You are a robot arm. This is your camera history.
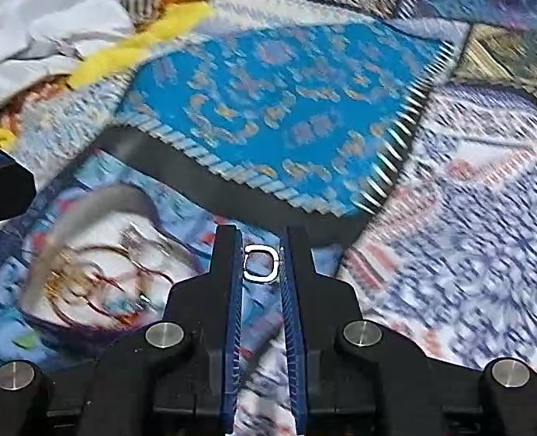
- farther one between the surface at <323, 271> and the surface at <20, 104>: surface at <20, 104>
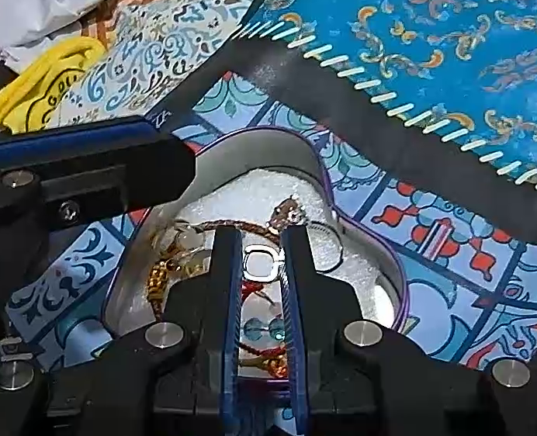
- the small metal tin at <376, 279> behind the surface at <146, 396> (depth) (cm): 8.9
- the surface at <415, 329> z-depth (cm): 17.1
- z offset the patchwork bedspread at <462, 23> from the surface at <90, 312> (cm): 4.9
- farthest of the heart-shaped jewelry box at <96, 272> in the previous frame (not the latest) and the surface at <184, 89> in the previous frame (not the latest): surface at <184, 89> in the previous frame (not the latest)
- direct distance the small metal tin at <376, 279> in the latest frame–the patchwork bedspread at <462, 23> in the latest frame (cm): 16.8
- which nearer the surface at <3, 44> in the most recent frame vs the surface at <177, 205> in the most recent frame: surface at <177, 205> in the most recent frame
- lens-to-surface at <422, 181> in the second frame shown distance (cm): 20.3
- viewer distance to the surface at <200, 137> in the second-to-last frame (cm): 33.5
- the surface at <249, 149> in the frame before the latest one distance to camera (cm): 33.6
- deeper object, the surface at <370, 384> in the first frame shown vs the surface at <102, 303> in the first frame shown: surface at <102, 303> in the first frame shown
